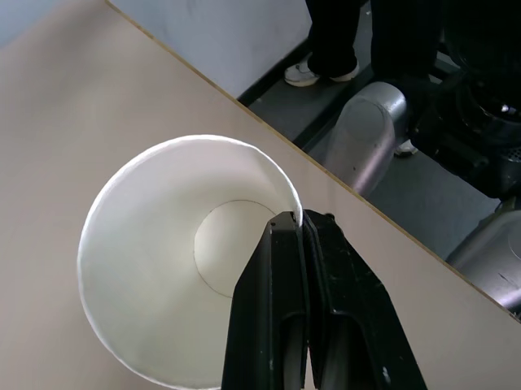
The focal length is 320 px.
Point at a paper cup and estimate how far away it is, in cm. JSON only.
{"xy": [176, 223], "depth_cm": 14.0}
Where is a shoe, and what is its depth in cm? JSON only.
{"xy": [297, 75], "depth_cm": 117.8}
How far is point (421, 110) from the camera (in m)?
0.382
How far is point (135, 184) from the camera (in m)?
0.107
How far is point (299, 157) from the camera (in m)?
0.298
